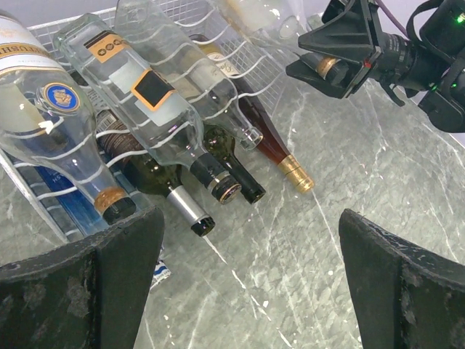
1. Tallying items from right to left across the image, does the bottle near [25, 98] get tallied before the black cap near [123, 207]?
No.
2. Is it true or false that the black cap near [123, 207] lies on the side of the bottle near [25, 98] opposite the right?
False.
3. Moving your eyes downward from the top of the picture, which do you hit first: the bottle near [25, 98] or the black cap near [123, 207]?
The bottle.
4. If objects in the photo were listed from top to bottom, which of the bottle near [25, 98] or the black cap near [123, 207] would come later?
The black cap.
